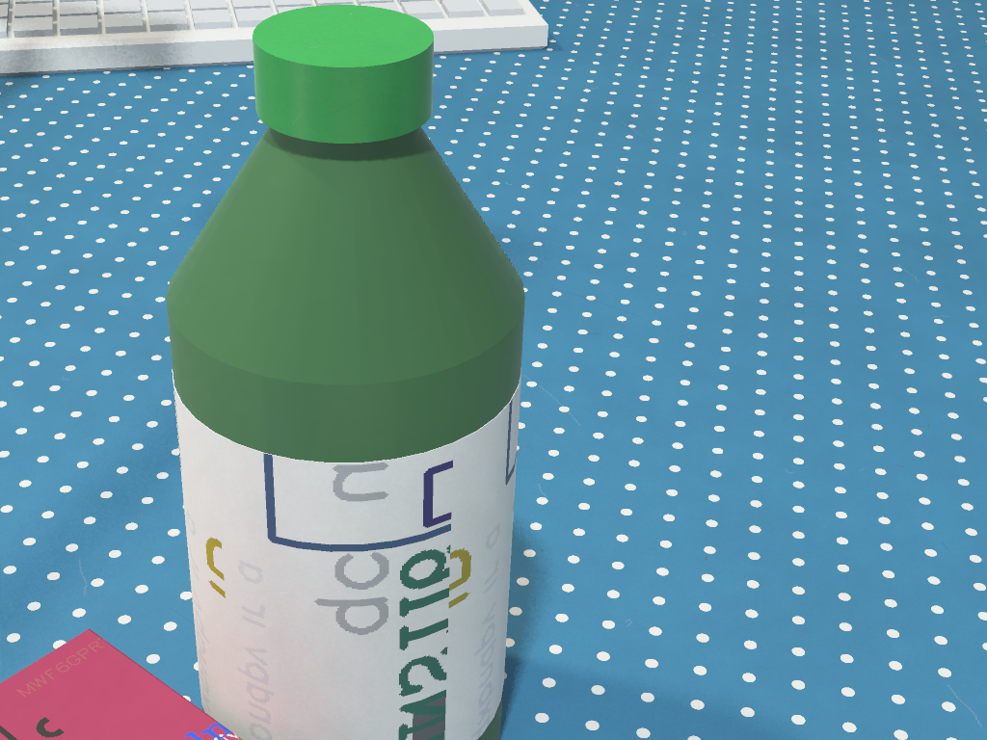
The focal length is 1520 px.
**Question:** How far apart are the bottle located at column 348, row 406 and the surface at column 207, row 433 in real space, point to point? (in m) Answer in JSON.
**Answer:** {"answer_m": 0.030}

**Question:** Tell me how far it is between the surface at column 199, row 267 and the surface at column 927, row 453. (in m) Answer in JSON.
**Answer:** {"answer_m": 0.249}

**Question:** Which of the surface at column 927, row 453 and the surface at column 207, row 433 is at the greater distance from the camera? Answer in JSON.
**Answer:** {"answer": "surface at column 927, row 453"}

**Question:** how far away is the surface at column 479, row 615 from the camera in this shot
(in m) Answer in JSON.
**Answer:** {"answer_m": 0.295}

